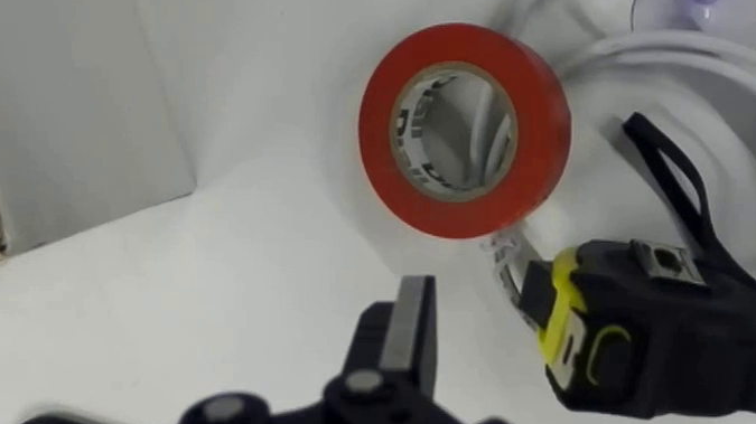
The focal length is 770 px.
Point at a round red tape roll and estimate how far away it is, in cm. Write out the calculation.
Position in the image: (444, 53)
Endpoints: (367, 85), (558, 181)
Apparent size = √((558 − 367)² + (181 − 85)²) = 214 px
True size ≈ 6.8 cm
Depth = focal length × true size / apparent size = 770 × 6.8 / 214 = 24.5 cm
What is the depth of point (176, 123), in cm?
27.1
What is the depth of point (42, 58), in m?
0.20
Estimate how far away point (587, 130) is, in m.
0.26
